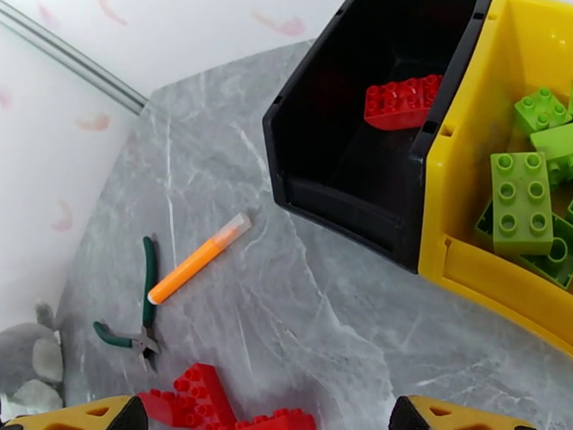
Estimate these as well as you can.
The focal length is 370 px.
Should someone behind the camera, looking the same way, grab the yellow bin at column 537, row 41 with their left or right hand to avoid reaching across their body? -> Right.
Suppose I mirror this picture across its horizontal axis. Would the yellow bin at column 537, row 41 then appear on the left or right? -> Right.
